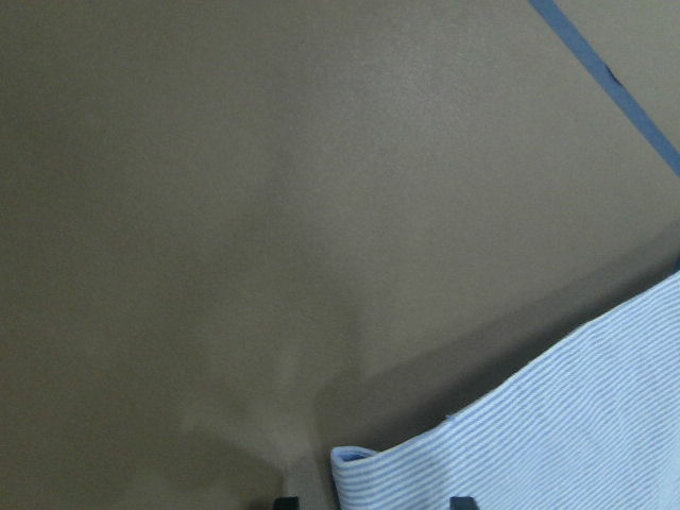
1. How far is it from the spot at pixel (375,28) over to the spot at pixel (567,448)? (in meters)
Around 0.176m, point to point.
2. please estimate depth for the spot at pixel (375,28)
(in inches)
6.4in or so.
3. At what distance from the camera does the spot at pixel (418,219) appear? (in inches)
That's 6.8in.
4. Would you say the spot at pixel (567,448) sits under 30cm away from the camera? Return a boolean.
true
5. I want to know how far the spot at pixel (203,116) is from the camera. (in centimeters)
Its depth is about 13.7cm.
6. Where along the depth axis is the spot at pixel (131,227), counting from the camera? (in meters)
It's about 0.131m away.
